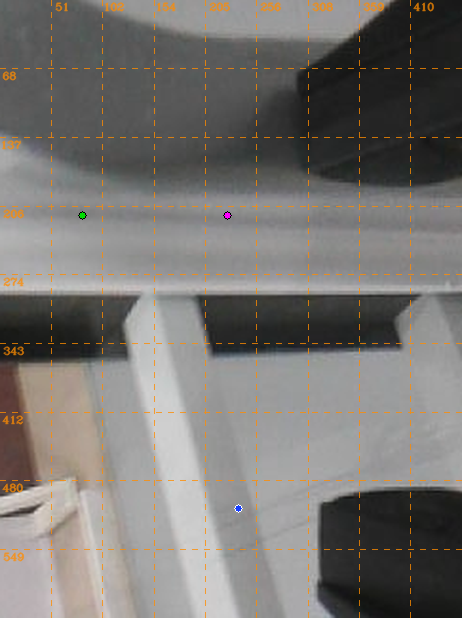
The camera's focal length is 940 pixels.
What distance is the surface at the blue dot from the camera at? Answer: About 22cm from the camera.
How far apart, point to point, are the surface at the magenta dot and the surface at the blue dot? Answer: Best guess: 8cm.
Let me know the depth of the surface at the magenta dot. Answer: Depth: 26cm.
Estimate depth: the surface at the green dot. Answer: That's 24cm.
